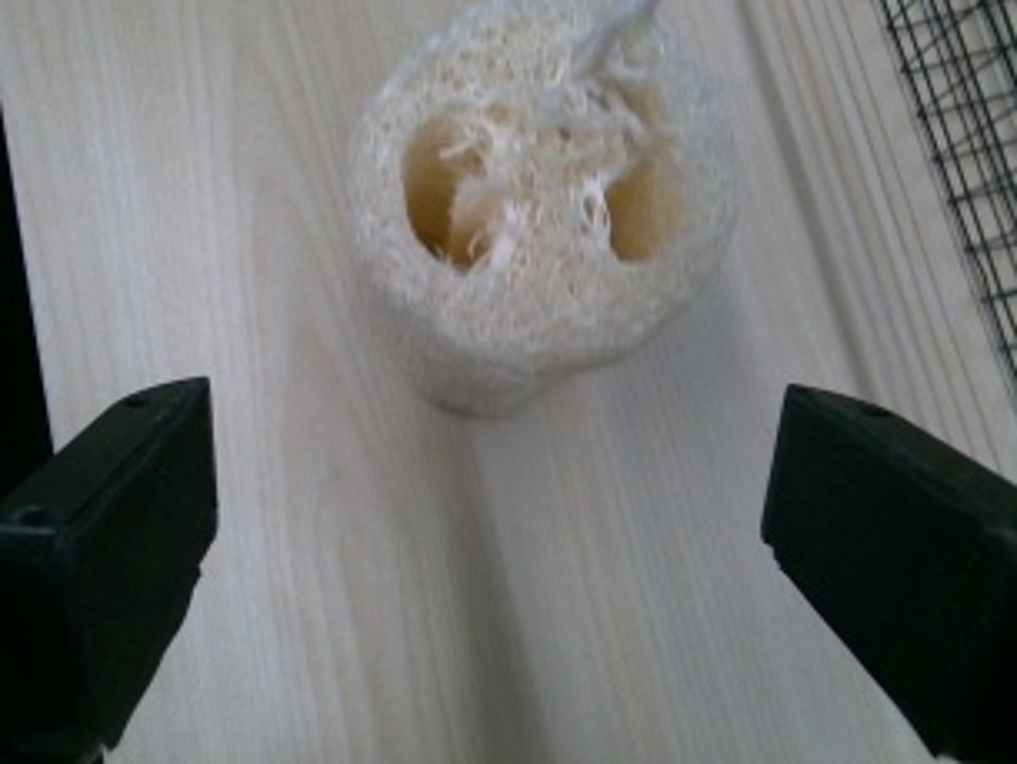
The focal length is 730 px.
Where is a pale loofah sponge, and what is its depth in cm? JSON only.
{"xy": [545, 148], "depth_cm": 11.2}
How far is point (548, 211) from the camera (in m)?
0.112
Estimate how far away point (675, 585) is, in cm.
18.1
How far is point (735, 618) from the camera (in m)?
0.179
